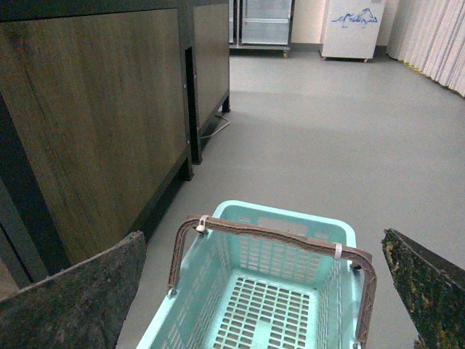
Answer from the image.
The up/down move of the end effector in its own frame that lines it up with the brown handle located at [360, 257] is 20 centimeters down.
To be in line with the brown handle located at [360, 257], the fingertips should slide 15 centimeters to the right.
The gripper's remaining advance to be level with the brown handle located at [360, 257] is 19 centimeters.
